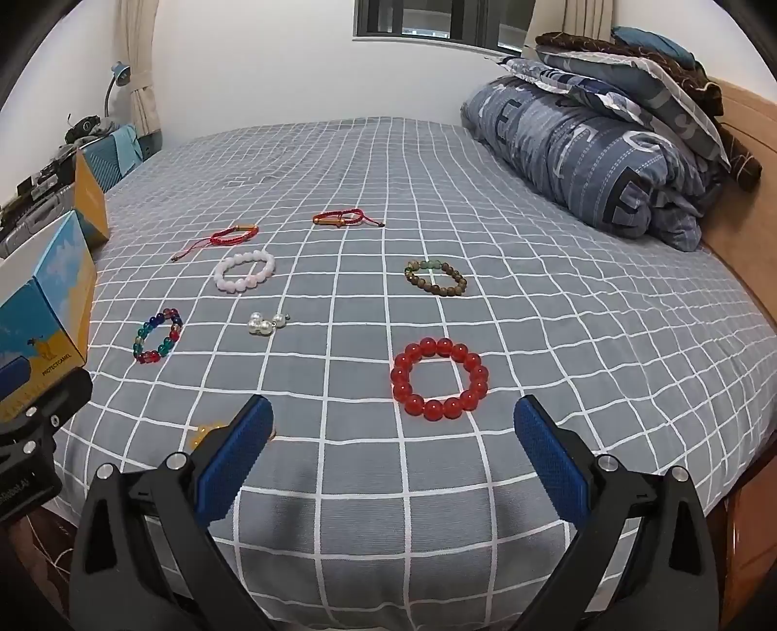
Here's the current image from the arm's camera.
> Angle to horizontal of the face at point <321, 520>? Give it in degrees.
0
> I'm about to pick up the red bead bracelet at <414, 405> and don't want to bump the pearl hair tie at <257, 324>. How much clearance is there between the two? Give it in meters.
0.098
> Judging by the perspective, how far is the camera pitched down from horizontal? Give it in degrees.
41
